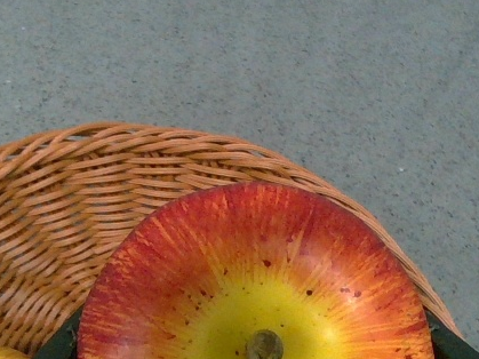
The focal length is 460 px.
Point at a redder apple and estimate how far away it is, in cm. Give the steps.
Pixel: (253, 337)
Edges: (79, 331), (429, 331)
Span in the image = 429 - 79 = 350 px
Actual span: about 5.7 cm
Depth = focal length * actual span / span in the image = 460 * 5.7 / 350 = 7.5 cm
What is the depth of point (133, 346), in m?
0.071
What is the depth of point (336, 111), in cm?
31.9
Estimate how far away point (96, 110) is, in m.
0.300
